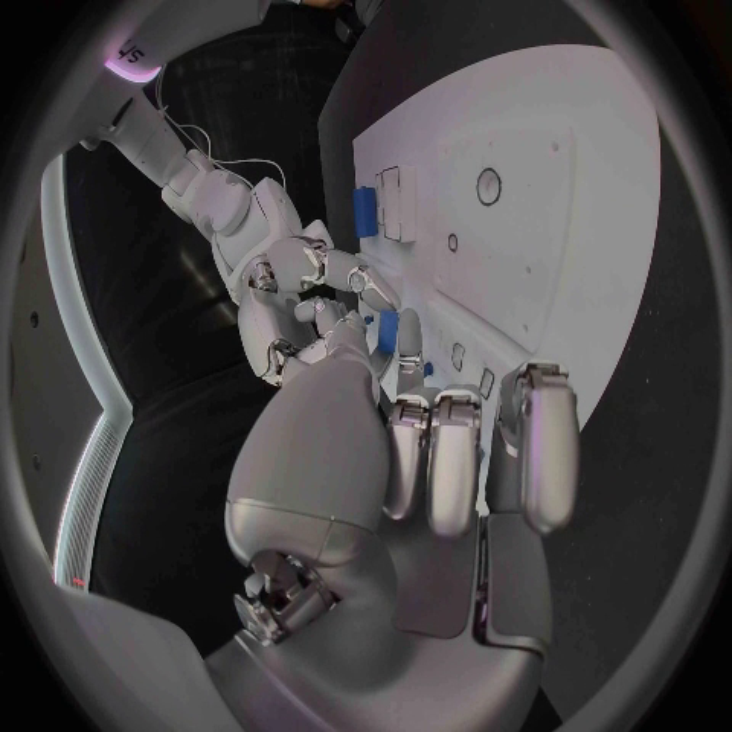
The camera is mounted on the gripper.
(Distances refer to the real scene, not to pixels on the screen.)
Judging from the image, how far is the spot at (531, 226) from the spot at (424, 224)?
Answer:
0.115 m
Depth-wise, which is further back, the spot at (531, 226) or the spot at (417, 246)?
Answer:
the spot at (417, 246)
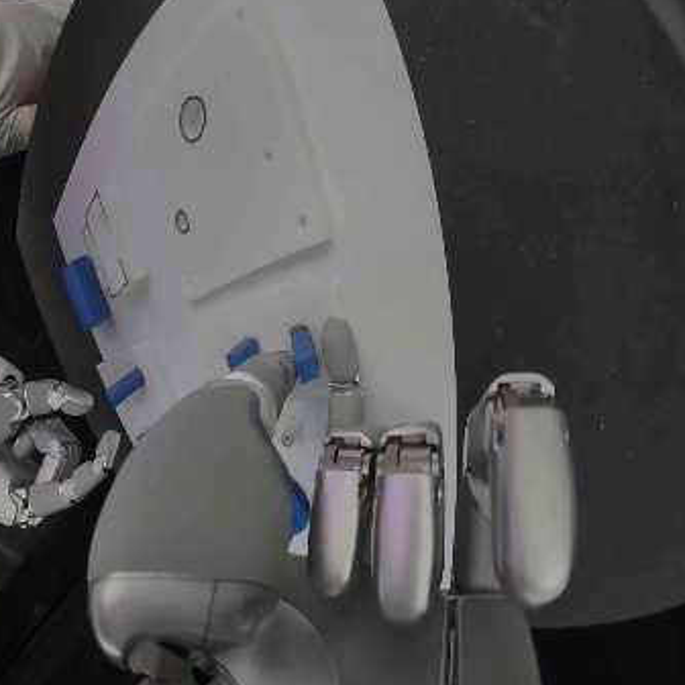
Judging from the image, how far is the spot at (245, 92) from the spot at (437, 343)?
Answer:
0.130 m
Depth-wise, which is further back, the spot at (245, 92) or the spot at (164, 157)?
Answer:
the spot at (164, 157)
